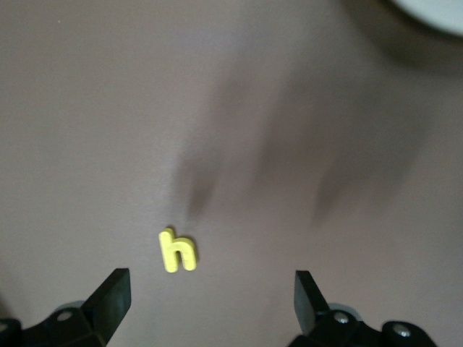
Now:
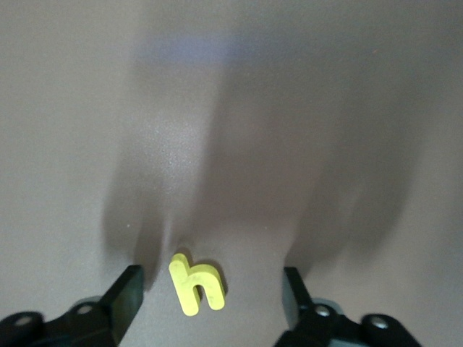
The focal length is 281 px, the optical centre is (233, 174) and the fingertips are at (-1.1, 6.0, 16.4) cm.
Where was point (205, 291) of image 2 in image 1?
[182, 256]
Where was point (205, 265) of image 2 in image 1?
[186, 238]
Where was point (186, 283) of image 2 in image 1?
[169, 248]
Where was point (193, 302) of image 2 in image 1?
[173, 262]
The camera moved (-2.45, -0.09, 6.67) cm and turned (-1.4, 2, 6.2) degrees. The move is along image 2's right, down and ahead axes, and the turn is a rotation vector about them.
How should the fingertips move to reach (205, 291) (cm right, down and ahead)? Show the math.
Same point in image 1: (182, 256)
Lens distortion: small
With the camera's turn undone = (182, 256) rotated by (1.4, -2, -6.2) degrees = (181, 255)
Disparity in y = 255 − 291 = -36 px
Pixels from centre = 255 − 174 = 81 px
Depth = (focal length × move down − pixels from centre × move ahead) / disparity = (281 × (-0.09) − 81 × 6.67) / (-36) = (-25.29 − 540.27) / (-36) = -565.56 / (-36) = 15.7 cm
Right of the camera = (x − centre x) × depth / focal length = (205 − 233) × 15.7 / 281 = -1.6 cm
Down from the camera = (y − centre y) × depth / focal length = (291 − 174) × 15.7 / 281 = 6.5 cm
Offset = (right, down, depth) − fingertips = (-1.6, 6.5, 15.7) − (-1.1, 6.0, 16.4) = (-0.5, 0.5, -0.7) cm
Between the fingers? yes
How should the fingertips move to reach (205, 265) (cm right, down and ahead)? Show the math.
Same point in image 1: (186, 238)
Lens distortion: small
With the camera's turn undone = (186, 238) rotated by (1.4, -2, -6.2) degrees = (183, 236)
Disparity in y = 236 − 265 = -29 px
Pixels from centre = 236 − 174 = 62 px
Depth = (focal length × move down − pixels from centre × move ahead) / disparity = (281 × (-0.09) − 62 × 6.67) / (-29) = (-25.29 − 413.54) / (-29) = -438.83 / (-29) = 15.1 cm
Right of the camera = (x − centre x) × depth / focal length = (205 − 233) × 15.1 / 281 = -1.5 cm
Down from the camera = (y − centre y) × depth / focal length = (265 − 174) × 15.1 / 281 = 4.9 cm
Offset = (right, down, depth) − fingertips = (-1.5, 4.9, 15.1) − (-1.1, 6.0, 16.4) = (-0.4, -1.1, -1.3) cm
Between the fingers? maybe
